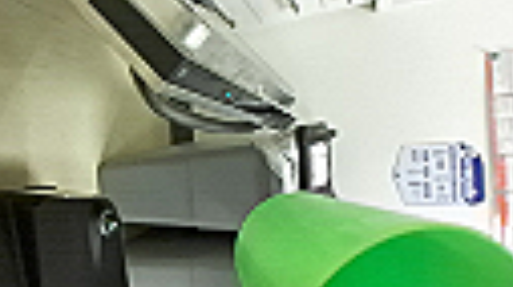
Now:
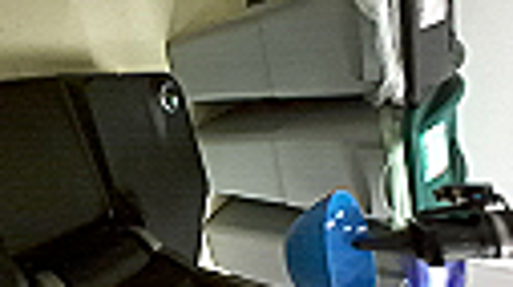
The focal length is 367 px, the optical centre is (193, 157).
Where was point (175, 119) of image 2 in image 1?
[110, 246]
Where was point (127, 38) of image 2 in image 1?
[64, 157]
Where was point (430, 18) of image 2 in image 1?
[318, 181]
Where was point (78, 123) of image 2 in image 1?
[18, 242]
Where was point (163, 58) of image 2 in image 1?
[94, 178]
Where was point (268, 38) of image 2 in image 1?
[194, 177]
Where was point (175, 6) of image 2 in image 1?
[111, 134]
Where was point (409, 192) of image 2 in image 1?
out of view
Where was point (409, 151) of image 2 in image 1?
out of view
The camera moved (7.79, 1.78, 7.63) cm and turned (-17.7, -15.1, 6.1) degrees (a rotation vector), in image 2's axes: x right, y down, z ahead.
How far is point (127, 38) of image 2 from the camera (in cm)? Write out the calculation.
Same point in image 1: (64, 157)
Lens distortion: small
With the camera's turn undone = (64, 157) rotated by (17.7, 15.1, -6.1) degrees = (158, 52)
Shift in x = 158 − 127 = 31 px
Pixels from centre = 158 − 193 = -35 px
Depth = (focal length × move right − pixels from centre × move ahead) ÷ shift = (367 × 7.79 − (-35) × 7.63) ÷ 31 = (2858.93 − (-267.05)) ÷ 31 = 3125.98 ÷ 31 = 100.8 cm
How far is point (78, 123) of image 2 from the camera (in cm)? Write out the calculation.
Same point in image 1: (18, 242)
Lens distortion: small
With the camera's turn undone = (18, 242) rotated by (17.7, 15.1, -6.1) degrees = (132, 136)
Shift in x = 132 − 78 = 54 px
Pixels from centre = 132 − 193 = -61 px
Depth = (focal length × move right − pixels from centre × move ahead) ÷ shift = (367 × 7.79 − (-61) × 7.63) ÷ 54 = (2858.93 − (-465.43)) ÷ 54 = 3324.36 ÷ 54 = 61.6 cm
